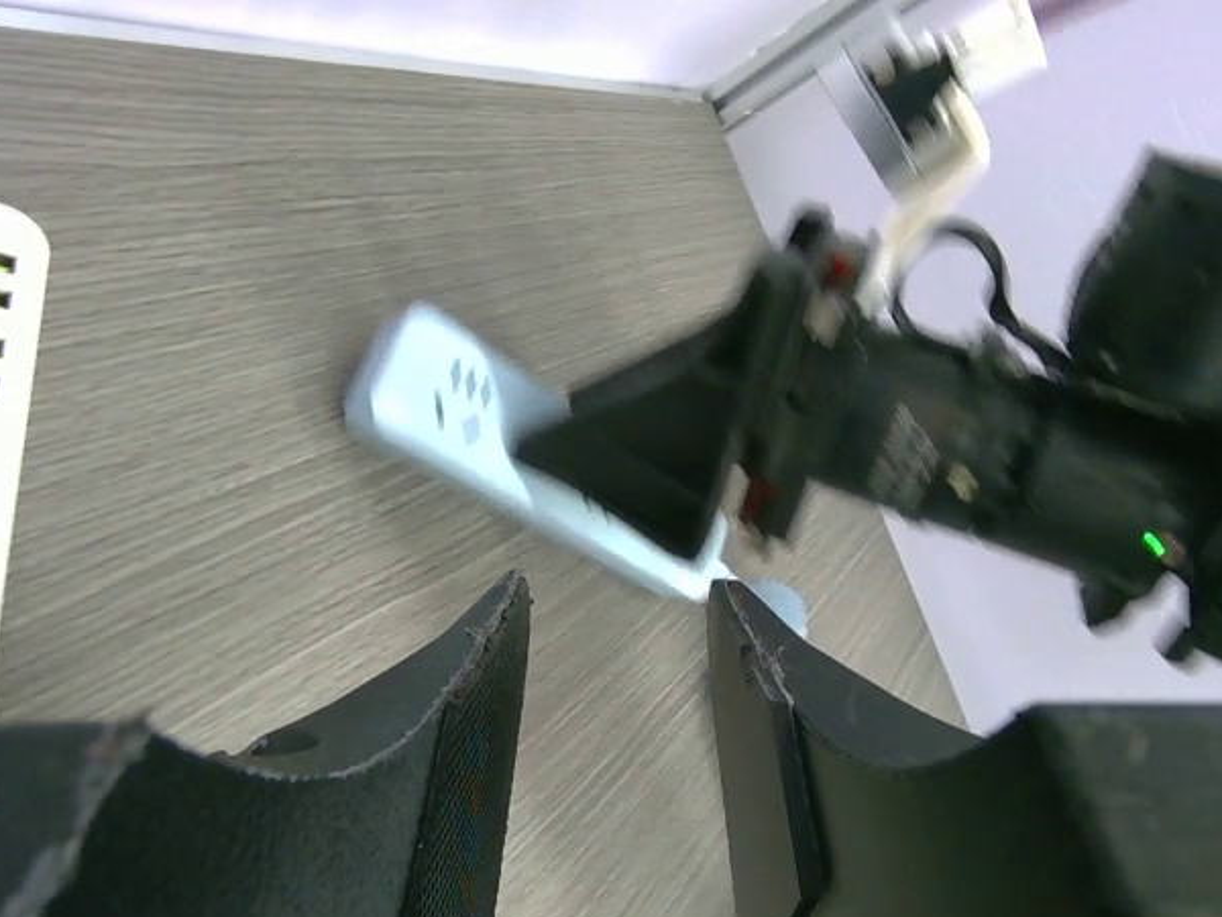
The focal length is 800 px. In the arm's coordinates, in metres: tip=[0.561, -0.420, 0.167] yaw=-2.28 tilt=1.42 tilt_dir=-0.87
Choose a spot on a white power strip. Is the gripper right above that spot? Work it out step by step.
White power strip: pixel (17, 243)
Going straight down, the gripper lands at: (285, 708)
Offset right in the image ≈ -0.101 m
Offset up in the image ≈ 0.089 m
Image right, in the arm's axes = (cos(yaw), sin(yaw)) = (cos(-2.28), sin(-2.28)) = (-0.651, -0.759)
Image up, in the arm's axes = (-sin(yaw), cos(yaw)) = (0.759, -0.651)
Move = offset right × image right + offset up × image up = -0.101 × (-0.651, -0.759) + 0.089 × (0.759, -0.651) = (0.133, 0.019) m
Goal = tip + move = (0.561, -0.420) + (0.133, 0.019) = (0.694, -0.401) m
Length of the move = √(0.133² + 0.019²) = 0.134 m
Lined up (within 0.02 m)? 0.134 ≥ 0.02, so no
